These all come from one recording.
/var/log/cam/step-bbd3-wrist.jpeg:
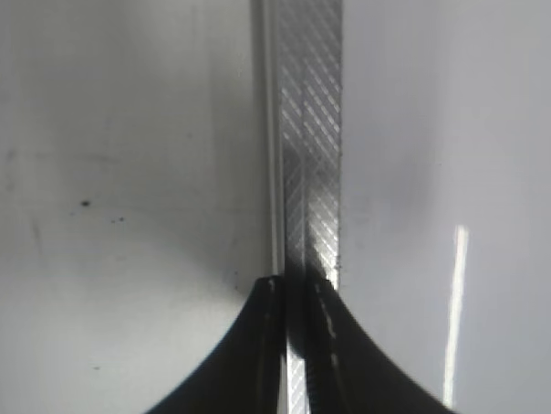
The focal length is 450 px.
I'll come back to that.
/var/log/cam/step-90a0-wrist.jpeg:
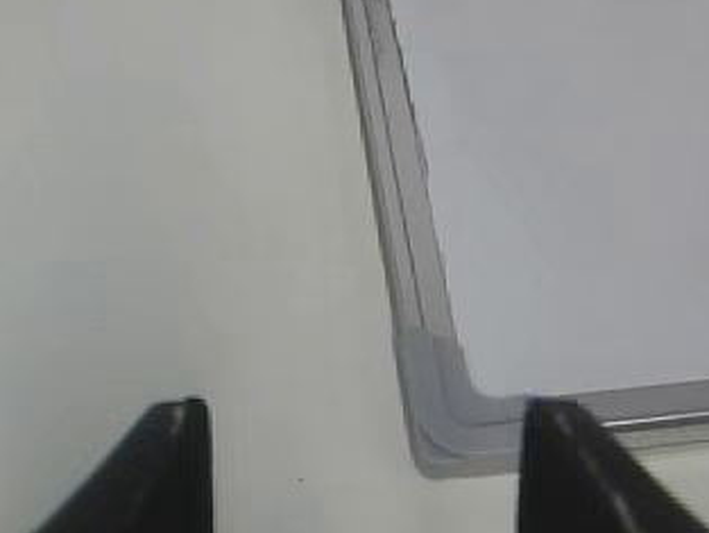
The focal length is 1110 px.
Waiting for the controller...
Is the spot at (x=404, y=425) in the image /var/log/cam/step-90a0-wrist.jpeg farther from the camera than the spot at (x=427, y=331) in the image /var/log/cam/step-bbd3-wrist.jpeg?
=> yep
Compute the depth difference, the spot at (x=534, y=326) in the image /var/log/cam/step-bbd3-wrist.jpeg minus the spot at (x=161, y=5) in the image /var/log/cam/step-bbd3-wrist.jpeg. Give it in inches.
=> 2.1 inches
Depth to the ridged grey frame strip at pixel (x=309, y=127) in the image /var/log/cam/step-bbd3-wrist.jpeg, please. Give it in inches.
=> 4.0 inches
